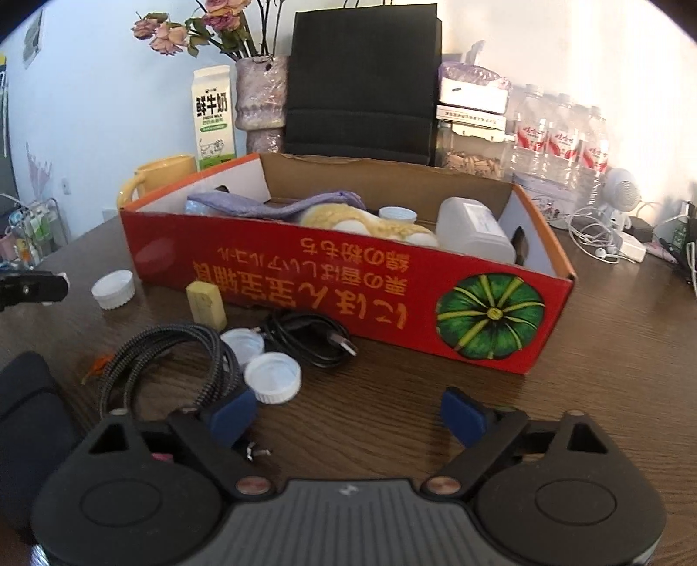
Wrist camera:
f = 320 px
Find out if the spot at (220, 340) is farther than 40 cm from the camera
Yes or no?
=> no
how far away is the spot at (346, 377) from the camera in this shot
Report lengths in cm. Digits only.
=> 18
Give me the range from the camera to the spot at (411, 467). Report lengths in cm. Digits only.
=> 13
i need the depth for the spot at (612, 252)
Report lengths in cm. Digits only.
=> 35
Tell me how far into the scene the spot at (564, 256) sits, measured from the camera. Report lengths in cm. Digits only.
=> 15
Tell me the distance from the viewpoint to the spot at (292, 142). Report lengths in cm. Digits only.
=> 52
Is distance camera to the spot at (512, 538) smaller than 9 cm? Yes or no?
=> yes
